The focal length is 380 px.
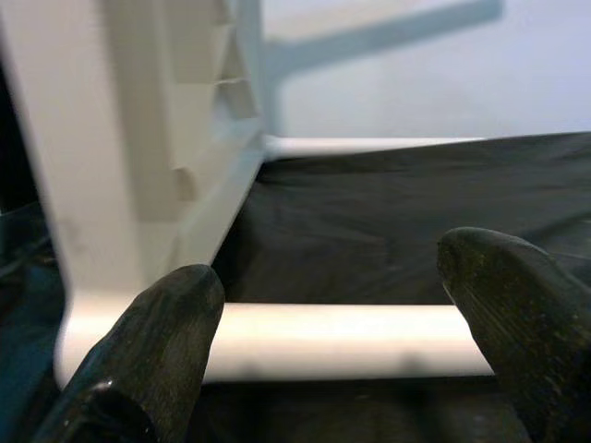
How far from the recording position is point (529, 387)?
0.07 m

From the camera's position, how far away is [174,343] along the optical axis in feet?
0.23

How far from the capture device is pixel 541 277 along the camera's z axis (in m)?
0.07

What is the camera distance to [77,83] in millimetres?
126

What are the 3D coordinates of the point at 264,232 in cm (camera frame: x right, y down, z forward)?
(-2.8, 1.2, 32.2)

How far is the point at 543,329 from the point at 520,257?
0.02m

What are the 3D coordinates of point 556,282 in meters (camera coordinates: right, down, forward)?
(0.046, 0.011, 0.067)

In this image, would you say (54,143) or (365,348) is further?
(365,348)

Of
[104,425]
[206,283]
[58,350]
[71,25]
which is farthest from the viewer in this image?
[58,350]

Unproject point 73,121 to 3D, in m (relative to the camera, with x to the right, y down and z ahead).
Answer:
(-0.078, -0.034, 0.131)

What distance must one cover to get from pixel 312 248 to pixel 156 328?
0.23 metres

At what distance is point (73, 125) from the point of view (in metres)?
0.13

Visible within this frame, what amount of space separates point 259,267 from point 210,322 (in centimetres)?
17.4

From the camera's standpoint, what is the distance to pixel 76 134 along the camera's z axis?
5.23 inches

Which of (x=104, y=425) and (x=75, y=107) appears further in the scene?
(x=75, y=107)

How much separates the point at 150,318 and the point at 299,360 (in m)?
0.11

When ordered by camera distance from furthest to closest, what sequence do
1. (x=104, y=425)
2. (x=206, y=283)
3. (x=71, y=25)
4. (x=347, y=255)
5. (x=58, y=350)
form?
(x=347, y=255), (x=58, y=350), (x=71, y=25), (x=206, y=283), (x=104, y=425)

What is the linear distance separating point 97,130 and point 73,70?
0.02 meters

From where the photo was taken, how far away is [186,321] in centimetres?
7.5

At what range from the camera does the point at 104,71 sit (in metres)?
0.13

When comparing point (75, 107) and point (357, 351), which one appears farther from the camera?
point (357, 351)

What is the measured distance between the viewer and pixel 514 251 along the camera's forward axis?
0.252 feet

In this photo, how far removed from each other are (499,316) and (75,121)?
141 mm
